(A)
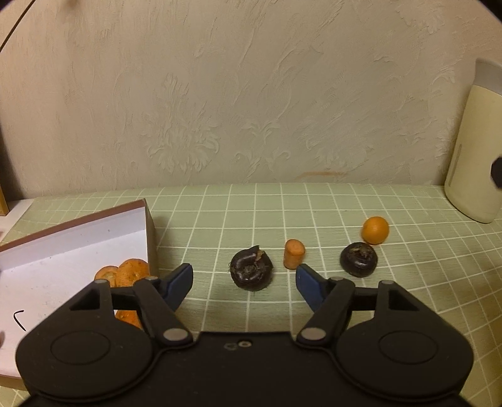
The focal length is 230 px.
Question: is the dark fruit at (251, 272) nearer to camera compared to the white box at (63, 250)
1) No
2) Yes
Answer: 2

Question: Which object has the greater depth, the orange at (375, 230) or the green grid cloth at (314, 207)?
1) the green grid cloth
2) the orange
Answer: 1

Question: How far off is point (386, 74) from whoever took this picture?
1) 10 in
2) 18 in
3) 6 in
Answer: 1

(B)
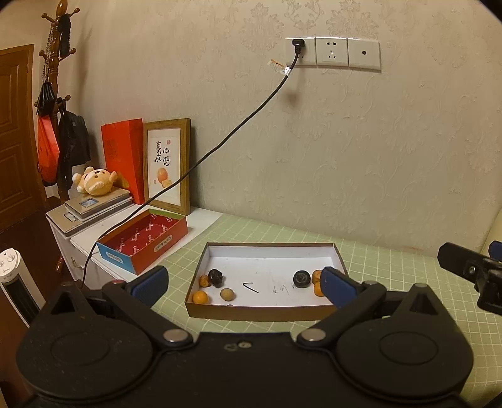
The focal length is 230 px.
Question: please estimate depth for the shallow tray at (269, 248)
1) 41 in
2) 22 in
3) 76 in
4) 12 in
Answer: 2

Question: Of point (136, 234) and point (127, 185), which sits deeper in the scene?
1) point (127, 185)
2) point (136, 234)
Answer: 1

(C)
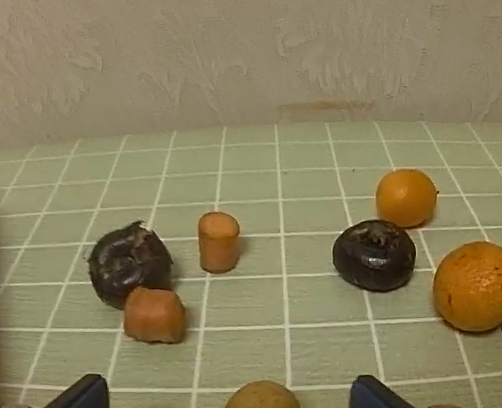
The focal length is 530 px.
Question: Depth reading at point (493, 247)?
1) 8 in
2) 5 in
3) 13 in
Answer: 1

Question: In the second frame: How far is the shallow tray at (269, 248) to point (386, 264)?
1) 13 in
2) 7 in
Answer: 1

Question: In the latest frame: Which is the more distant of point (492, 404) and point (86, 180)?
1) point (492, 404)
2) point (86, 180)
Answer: 2

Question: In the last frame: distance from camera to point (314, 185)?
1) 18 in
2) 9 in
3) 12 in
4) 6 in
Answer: 3

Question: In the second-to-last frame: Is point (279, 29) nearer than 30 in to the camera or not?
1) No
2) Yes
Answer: 2

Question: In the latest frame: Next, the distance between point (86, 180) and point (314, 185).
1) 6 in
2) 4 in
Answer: 1

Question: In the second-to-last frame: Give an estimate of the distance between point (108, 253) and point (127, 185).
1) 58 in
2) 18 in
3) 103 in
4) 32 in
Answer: 2

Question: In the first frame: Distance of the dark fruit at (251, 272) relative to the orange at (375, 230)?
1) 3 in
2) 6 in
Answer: 2

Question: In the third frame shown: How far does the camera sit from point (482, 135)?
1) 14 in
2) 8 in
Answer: 1

